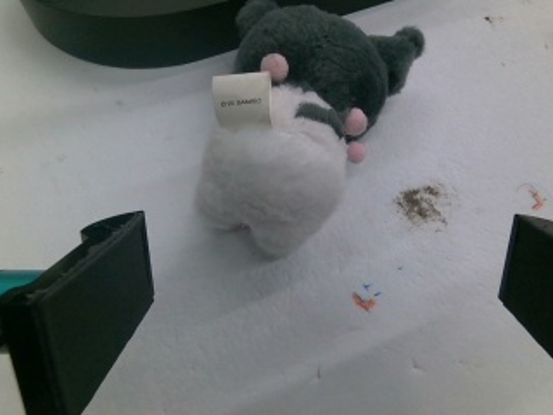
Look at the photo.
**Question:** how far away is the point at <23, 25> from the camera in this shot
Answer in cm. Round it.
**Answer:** 22 centimetres

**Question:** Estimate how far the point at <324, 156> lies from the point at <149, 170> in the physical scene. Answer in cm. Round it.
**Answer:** 9 centimetres

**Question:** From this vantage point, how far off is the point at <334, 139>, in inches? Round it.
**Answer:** 5 inches

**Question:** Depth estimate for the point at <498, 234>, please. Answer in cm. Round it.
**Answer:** 16 centimetres

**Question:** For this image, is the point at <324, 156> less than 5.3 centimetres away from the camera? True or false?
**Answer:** False

